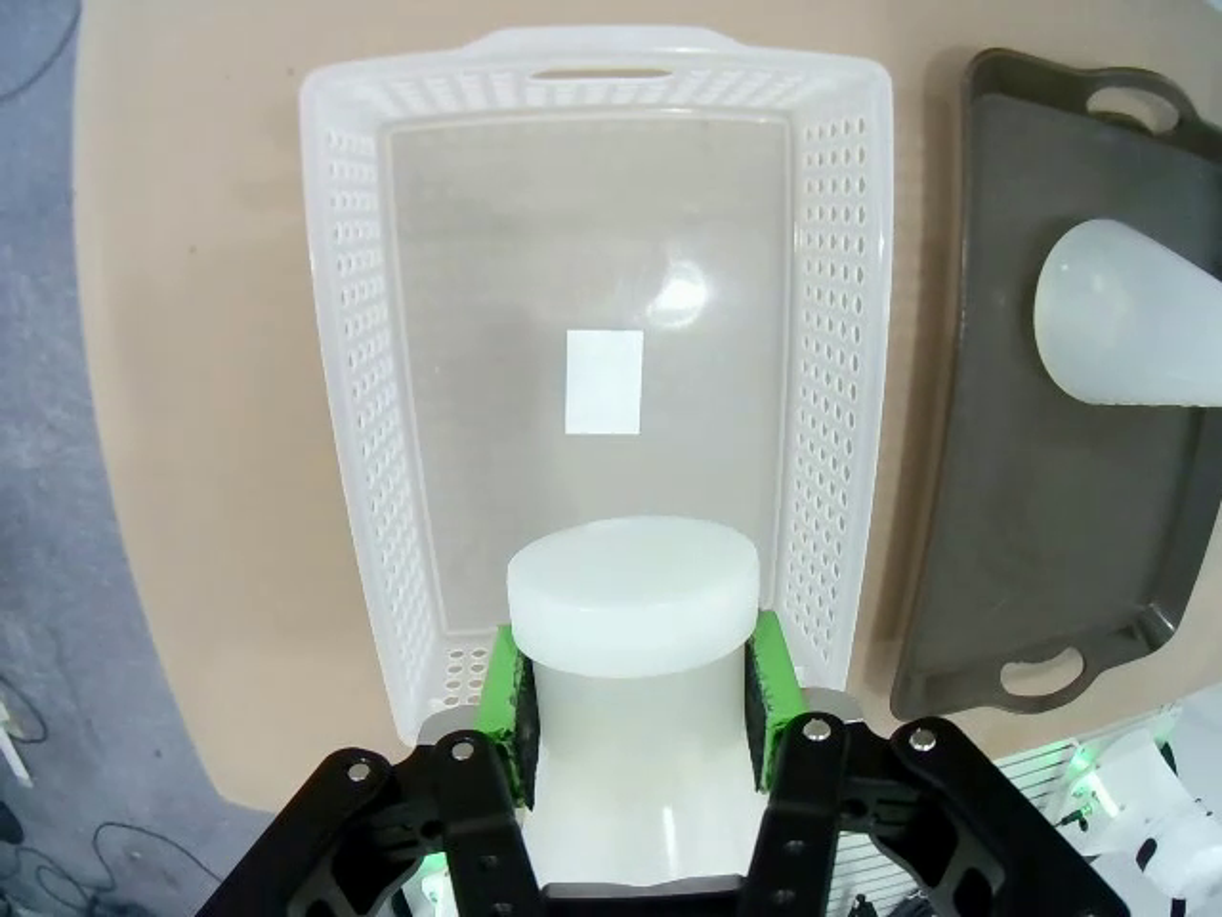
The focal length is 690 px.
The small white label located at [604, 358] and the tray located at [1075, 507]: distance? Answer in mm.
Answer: about 319 mm
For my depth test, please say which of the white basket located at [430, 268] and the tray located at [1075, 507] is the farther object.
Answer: the tray
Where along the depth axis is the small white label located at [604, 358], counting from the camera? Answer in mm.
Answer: about 316 mm
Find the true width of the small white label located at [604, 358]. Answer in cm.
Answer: about 3.4 cm
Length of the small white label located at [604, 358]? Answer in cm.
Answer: about 4.9 cm
